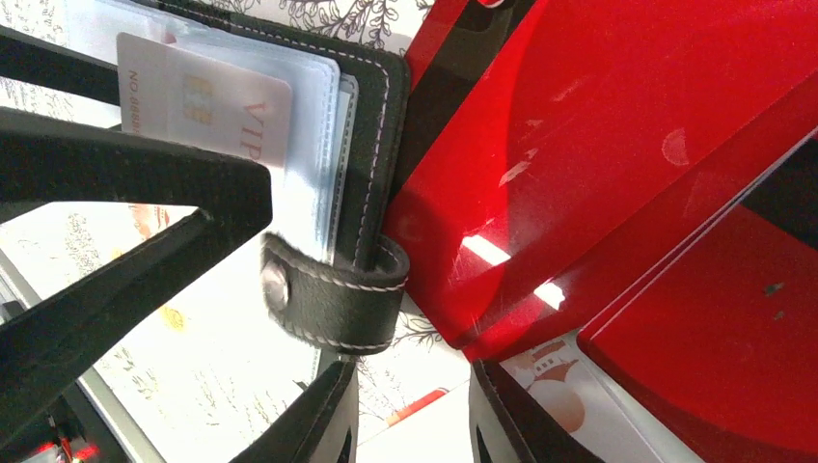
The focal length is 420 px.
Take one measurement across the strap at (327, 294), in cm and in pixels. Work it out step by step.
True span ≈ 3.2 cm
Opposite edges: (264, 293), (401, 296)
Span in the image = √((401 − 264)² + (296 − 293)²) = 137 px
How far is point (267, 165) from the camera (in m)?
0.103
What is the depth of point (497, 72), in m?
0.077
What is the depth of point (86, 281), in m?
0.077
